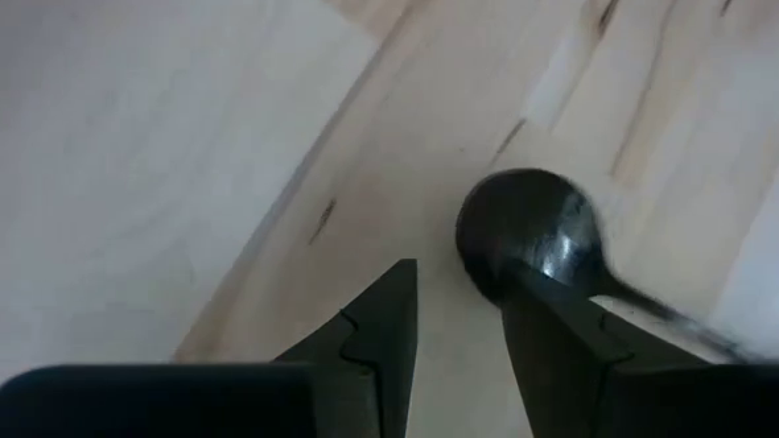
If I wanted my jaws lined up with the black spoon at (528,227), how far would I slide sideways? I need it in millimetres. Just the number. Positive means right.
17
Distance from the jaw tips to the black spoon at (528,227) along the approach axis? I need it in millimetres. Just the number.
6
